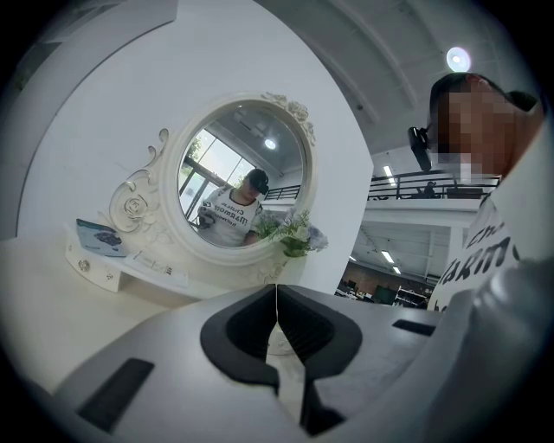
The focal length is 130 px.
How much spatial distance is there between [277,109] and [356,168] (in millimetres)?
651

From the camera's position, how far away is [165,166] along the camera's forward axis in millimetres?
277

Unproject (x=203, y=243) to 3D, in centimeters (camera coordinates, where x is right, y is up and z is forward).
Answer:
(-21.0, -6.3, 35.5)

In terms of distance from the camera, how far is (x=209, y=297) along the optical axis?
26.6 centimetres

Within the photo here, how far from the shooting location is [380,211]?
7.672ft

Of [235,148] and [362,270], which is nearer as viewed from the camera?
[235,148]

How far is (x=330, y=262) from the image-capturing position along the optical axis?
69.1 centimetres

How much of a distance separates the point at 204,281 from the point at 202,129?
0.478 metres

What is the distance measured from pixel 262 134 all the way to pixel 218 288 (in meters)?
0.546

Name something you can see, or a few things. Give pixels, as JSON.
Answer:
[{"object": "mezzanine railing", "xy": [433, 184]}]

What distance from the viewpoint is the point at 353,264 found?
497.7cm

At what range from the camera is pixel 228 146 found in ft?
1.287

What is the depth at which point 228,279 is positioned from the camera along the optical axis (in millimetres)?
401

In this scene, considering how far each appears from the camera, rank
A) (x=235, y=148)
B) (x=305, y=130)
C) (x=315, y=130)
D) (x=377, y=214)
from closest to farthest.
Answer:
(x=235, y=148), (x=305, y=130), (x=315, y=130), (x=377, y=214)

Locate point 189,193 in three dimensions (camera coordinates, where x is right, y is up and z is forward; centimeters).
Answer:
(-25.7, 8.6, 34.5)

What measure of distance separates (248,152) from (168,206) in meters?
0.311

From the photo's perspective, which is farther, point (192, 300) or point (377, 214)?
point (377, 214)

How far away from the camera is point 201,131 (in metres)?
0.329
